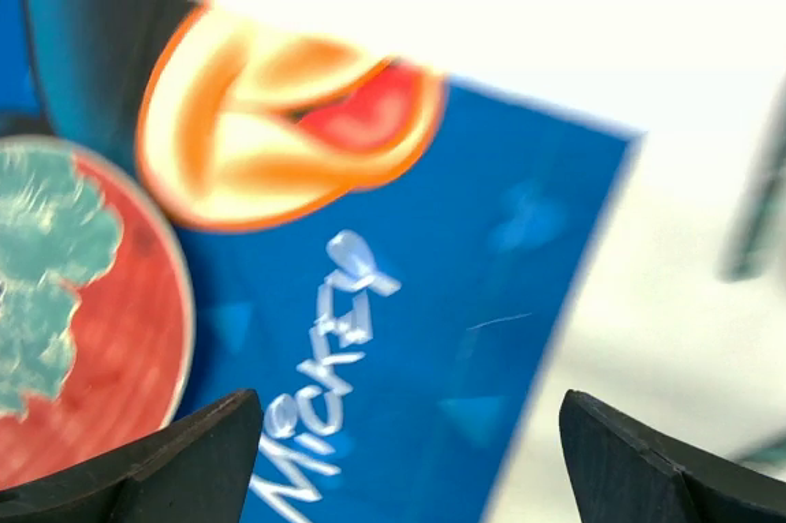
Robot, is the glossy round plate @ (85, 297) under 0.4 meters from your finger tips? Yes.
